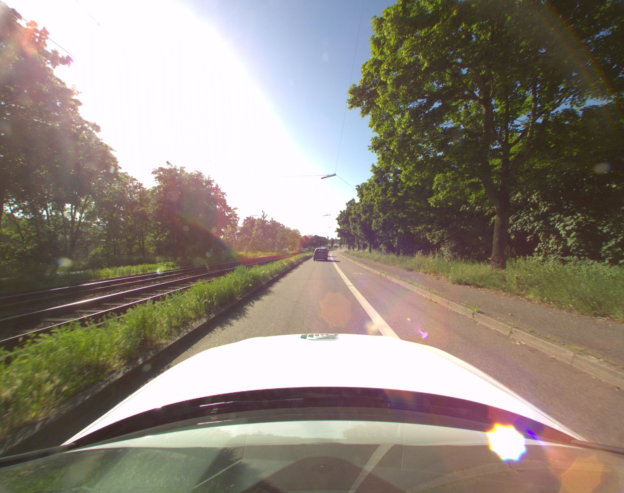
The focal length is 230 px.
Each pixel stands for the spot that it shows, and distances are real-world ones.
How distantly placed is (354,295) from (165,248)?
4092 cm

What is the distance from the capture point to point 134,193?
102 feet

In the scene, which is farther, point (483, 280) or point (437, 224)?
point (437, 224)

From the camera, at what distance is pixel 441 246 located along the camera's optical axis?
24.1m

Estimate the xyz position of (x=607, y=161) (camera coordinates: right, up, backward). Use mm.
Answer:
(13548, 3845, -10885)

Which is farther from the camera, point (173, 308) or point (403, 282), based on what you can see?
point (403, 282)

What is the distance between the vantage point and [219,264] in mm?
20744

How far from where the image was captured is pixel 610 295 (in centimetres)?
475

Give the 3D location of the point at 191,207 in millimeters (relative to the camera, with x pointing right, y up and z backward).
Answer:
(-15165, 4478, -28439)

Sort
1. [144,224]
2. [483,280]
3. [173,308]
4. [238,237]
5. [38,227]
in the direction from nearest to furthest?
[173,308]
[483,280]
[38,227]
[144,224]
[238,237]

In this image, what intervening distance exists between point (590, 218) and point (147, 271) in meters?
21.2

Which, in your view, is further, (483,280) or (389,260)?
(389,260)

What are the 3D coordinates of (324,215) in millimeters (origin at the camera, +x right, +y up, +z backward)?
(1715, 5960, -47202)

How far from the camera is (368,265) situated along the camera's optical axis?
17970mm

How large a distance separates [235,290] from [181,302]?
6.77 feet

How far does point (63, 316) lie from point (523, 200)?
1743cm

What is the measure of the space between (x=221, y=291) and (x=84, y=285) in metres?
7.20

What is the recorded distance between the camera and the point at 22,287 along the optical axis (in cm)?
806

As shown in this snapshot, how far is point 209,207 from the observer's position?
29614mm

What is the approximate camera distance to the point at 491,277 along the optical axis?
802 centimetres

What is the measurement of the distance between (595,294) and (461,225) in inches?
428

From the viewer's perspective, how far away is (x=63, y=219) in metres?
22.8

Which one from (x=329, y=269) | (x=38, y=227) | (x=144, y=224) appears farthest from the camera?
(x=144, y=224)
